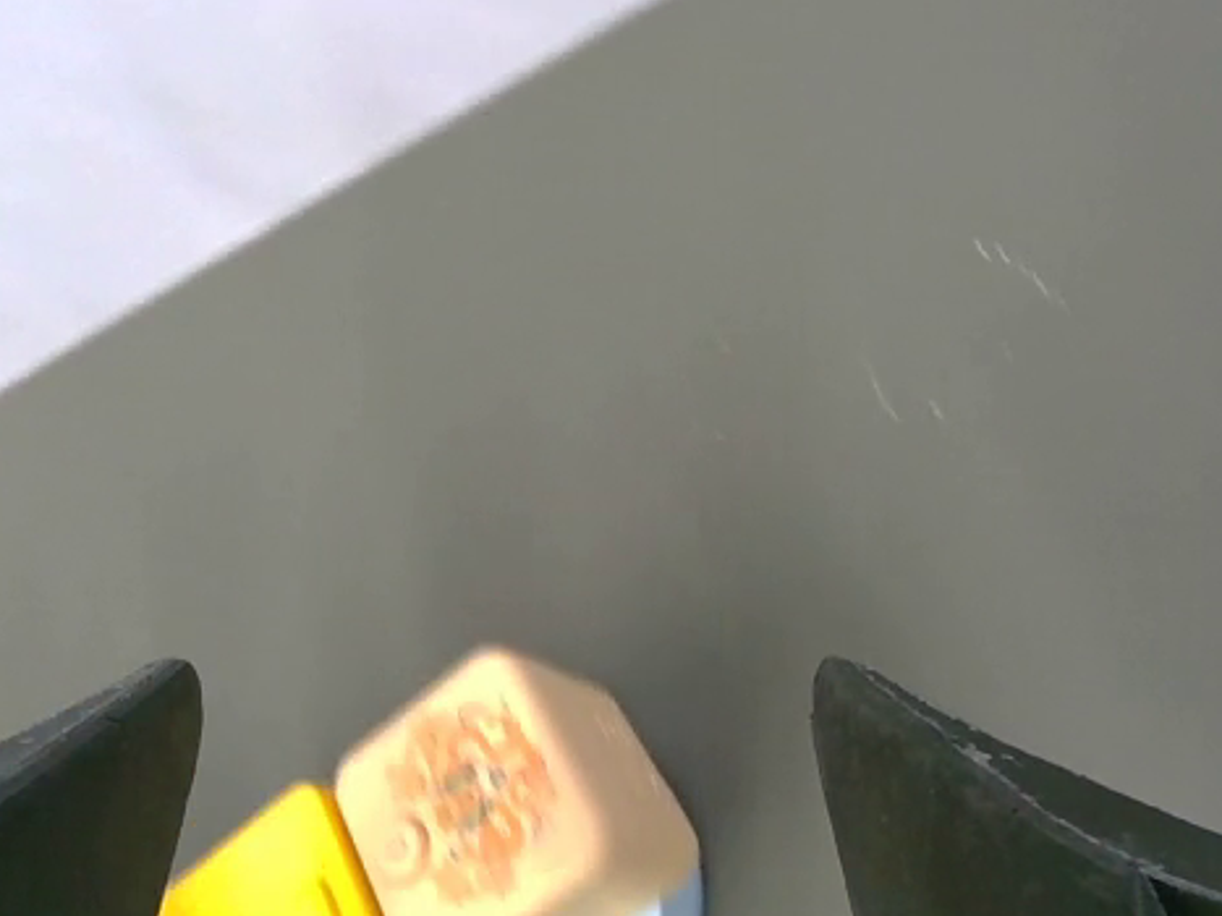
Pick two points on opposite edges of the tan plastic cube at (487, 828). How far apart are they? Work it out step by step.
True size ~ 7.3 cm
Opposite edges: (377, 899), (633, 736)
Size in the image = sqrt((633 - 377)**2 + (899 - 736)**2) = 303 px
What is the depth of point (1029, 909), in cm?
8.7
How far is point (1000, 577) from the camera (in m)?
0.264
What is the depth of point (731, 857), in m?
0.278
